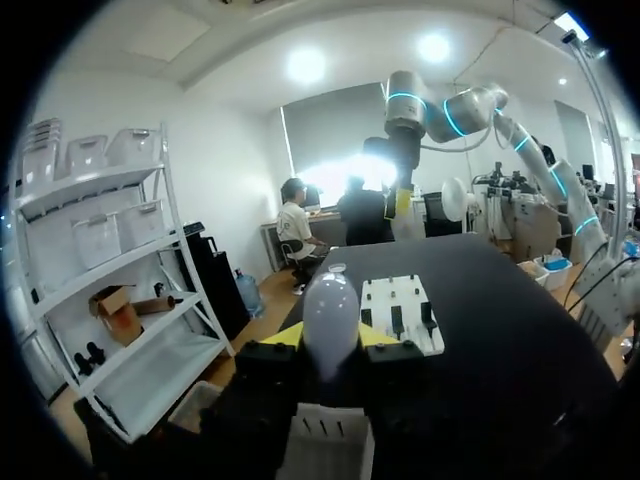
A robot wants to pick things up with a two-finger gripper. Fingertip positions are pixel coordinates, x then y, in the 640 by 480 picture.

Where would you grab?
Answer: [[416, 325], [437, 320]]

